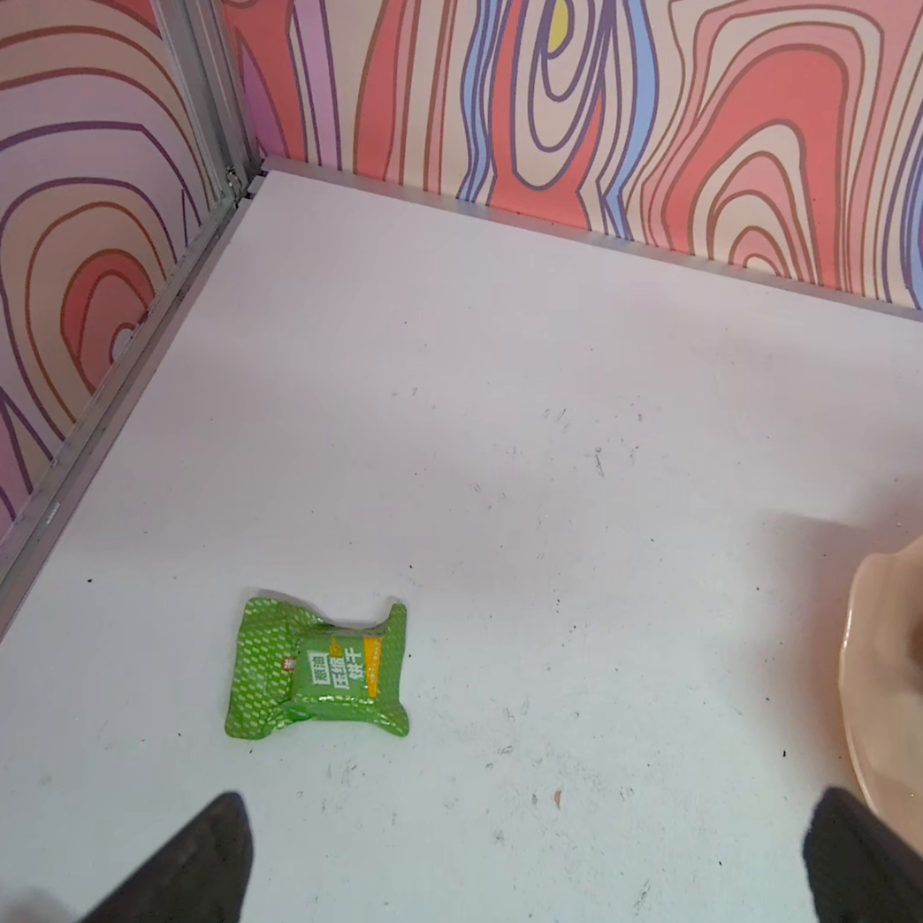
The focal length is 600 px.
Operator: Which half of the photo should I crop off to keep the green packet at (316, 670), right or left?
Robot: right
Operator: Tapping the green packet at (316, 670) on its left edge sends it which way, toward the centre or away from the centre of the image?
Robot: toward the centre
